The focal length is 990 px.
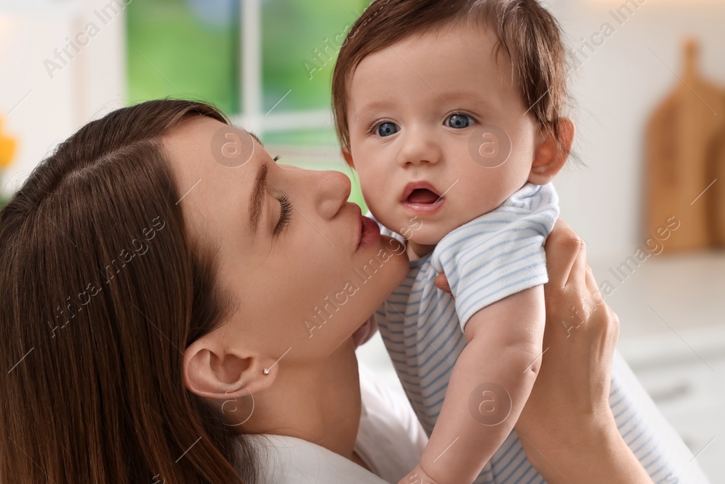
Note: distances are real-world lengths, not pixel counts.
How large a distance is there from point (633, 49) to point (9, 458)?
7.95ft

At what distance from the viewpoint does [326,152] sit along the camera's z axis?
255 cm

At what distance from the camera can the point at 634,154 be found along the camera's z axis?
9.79 ft

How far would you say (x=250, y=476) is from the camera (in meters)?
0.90

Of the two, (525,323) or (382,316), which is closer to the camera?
(525,323)

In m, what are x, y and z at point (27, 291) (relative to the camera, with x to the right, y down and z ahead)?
(-0.29, 0.04, 0.86)

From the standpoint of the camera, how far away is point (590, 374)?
3.07 feet

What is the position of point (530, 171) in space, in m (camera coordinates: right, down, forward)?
(0.16, -0.07, 0.96)

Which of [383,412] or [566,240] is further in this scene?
[383,412]

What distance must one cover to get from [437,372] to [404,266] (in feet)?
0.37

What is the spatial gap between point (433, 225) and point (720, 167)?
2.35m

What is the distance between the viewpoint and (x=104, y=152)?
888 millimetres

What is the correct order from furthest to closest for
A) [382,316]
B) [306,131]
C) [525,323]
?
[306,131], [382,316], [525,323]

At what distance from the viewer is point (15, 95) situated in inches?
88.6

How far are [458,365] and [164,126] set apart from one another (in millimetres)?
340

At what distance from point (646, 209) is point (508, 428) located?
2.35m

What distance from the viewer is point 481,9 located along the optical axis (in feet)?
2.99

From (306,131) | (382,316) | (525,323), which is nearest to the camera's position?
(525,323)

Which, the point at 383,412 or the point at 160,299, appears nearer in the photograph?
the point at 160,299

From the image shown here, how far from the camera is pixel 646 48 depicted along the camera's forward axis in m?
2.94

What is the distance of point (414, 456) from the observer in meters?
1.17

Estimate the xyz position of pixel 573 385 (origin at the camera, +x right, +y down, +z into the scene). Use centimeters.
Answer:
(20, 14, 93)

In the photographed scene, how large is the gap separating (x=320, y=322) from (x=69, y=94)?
162 centimetres
